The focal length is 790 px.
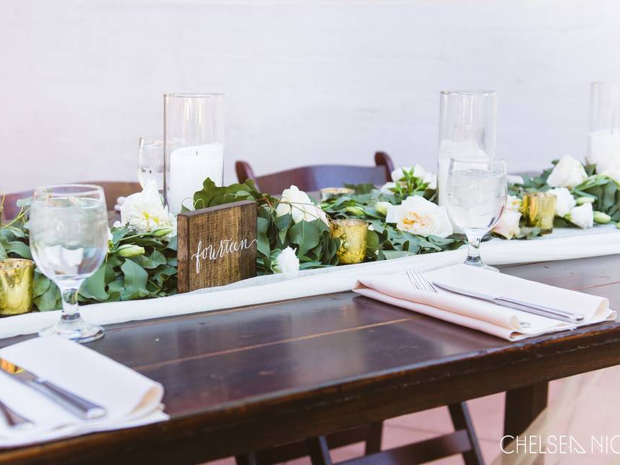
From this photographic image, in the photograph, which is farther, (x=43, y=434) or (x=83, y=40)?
(x=83, y=40)

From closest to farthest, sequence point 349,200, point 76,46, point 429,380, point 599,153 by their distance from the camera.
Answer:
point 429,380 → point 349,200 → point 599,153 → point 76,46

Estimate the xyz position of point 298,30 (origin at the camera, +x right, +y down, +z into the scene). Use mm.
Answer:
(-50, -879, 3439)

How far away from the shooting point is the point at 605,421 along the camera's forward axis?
56.4 inches

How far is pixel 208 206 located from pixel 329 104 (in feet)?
7.90

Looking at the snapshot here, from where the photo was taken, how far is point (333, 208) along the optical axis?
1436mm

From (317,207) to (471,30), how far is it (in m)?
2.61

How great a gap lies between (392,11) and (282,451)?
235 cm

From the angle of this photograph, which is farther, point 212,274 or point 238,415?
point 212,274

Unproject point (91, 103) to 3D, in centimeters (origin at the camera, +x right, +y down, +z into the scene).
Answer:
(-91, -53, 329)

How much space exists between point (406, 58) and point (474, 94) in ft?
7.29

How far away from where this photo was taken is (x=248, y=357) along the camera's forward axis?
2.76 feet

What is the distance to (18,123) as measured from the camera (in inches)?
129

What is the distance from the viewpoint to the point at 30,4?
10.4 ft

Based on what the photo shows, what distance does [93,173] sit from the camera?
3.35 meters

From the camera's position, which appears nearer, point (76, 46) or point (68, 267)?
point (68, 267)

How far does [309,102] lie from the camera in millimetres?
3504

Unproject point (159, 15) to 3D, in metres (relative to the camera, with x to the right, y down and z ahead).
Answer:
(-0.62, -0.90, 3.28)

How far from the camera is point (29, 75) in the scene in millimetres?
3224

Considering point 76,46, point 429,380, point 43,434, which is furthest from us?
point 76,46

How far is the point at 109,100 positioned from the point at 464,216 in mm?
2465

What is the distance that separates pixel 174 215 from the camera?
1220 mm

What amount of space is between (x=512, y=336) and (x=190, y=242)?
1.39ft
